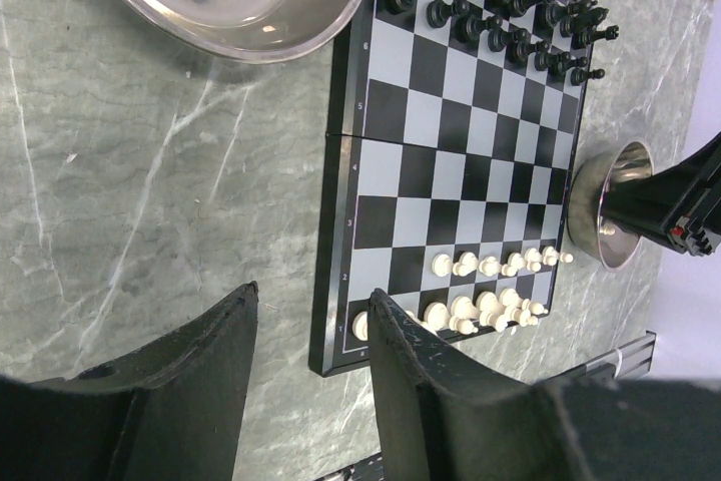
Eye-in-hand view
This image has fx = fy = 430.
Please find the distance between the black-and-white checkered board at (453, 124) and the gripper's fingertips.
19.0 centimeters.
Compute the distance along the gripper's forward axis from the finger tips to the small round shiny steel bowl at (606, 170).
23.1 centimeters.
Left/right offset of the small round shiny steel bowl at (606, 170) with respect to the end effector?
Right by 26.6 centimeters.
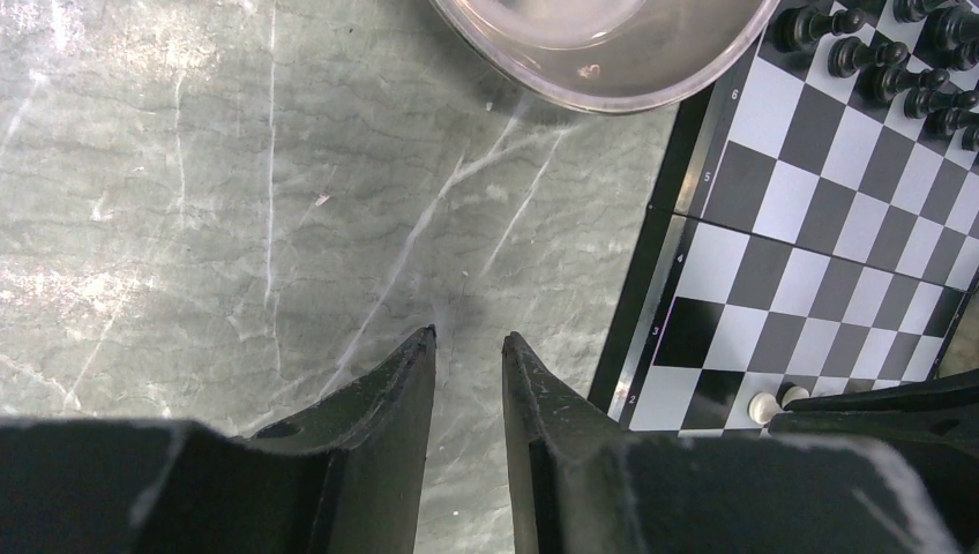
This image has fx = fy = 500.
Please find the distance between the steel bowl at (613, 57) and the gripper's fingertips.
10.3 centimeters.
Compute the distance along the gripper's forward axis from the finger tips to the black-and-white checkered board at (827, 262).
8.1 centimeters.
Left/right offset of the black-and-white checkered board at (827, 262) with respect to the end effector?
Right by 17.2 centimeters.
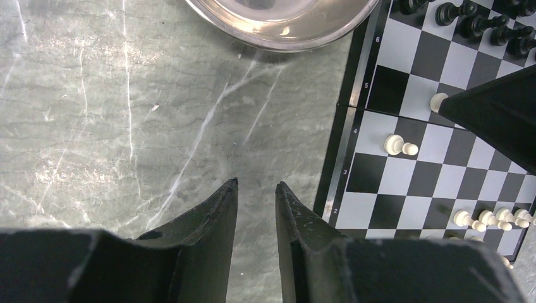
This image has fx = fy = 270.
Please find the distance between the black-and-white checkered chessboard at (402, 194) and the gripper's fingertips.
14.8 centimeters.
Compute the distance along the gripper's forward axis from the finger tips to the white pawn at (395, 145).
5.5 centimeters.
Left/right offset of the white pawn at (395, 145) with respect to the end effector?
Right by 10.3 centimeters.
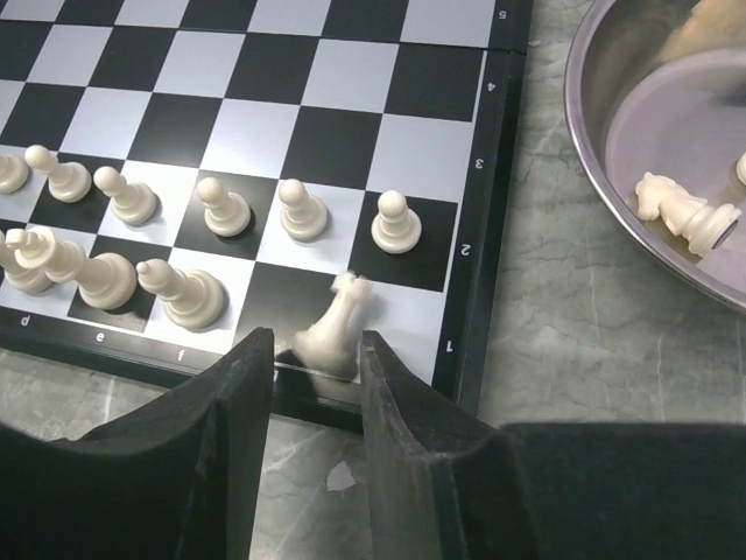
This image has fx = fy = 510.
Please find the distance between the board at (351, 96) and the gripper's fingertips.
9.5 centimeters.
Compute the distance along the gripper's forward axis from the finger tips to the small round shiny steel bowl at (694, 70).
9.6 centimeters.
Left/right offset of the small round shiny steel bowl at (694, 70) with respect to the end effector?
Right by 13.8 centimeters.
